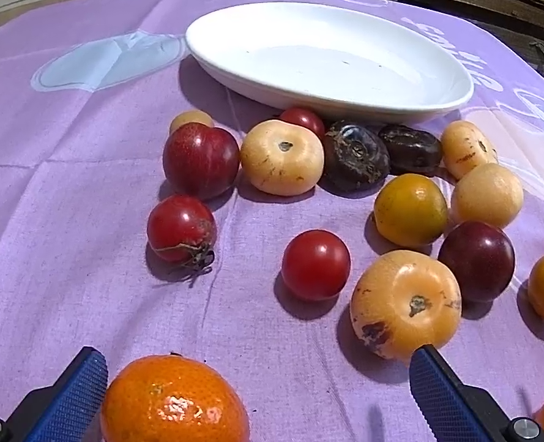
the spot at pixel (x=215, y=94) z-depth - 29.2 centimetres
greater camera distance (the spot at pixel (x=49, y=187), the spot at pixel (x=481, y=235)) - The spot at pixel (x=49, y=187)
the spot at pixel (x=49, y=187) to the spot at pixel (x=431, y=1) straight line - 149.7 centimetres
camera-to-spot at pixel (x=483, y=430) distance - 6.5 centimetres
